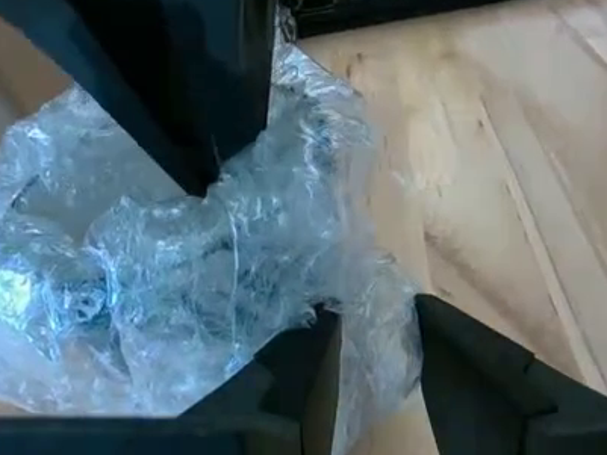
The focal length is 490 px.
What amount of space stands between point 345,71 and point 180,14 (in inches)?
13.11

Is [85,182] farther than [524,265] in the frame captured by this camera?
No

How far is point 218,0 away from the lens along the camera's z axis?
8.3cm

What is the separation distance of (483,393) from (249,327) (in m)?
0.06

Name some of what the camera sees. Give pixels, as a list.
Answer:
- bubble wrap [374, 322]

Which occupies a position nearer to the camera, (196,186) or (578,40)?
(196,186)

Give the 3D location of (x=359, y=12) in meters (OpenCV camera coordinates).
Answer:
(0.053, -0.204, 0.462)

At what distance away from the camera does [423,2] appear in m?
0.45

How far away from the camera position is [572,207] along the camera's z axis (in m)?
0.23

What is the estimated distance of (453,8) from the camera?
0.45m

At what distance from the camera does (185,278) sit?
109 mm

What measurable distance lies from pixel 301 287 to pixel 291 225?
0.047ft

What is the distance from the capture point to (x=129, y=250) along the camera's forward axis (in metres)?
0.11

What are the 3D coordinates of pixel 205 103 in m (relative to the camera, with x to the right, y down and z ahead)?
(-0.020, -0.025, 0.099)

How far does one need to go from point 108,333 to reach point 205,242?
3.4 cm

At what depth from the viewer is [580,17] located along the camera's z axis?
38.5cm

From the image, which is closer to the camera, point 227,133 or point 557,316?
point 227,133

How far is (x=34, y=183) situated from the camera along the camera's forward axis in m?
0.13
